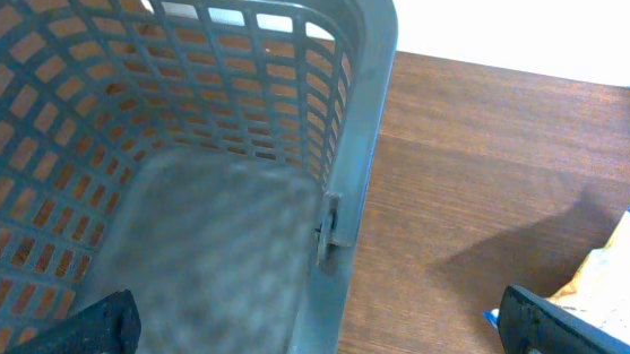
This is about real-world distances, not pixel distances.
- Judging from the image, how far is the spot at <613, 264> from the spot at <130, 44>? Answer in a sentence.
- The estimated distance from the spot at <130, 44> to the spot at <613, 264> is 49.9 centimeters.
- Judging from the image, how far is the spot at <426, 213> from the spot at <249, 249>? Answer in a sentence.
- The estimated distance from the spot at <249, 249> to the spot at <426, 213> is 21.4 centimeters.
- Judging from the image, how far is the spot at <577, 7> from the spot at <92, 261>? Answer in a sentence.
- The estimated distance from the spot at <92, 261> to the spot at <577, 7> is 60.8 centimeters.
- Along the viewing direction, how far away is the spot at <130, 44>? Answer in a sentence.
- The distance between the lens and the spot at <130, 44> is 31.7 centimeters.
- Along the viewing direction, how far away is the spot at <426, 213>? Answer in a sentence.
- Judging by eye, the spot at <426, 213> is 44.1 centimeters from the camera.
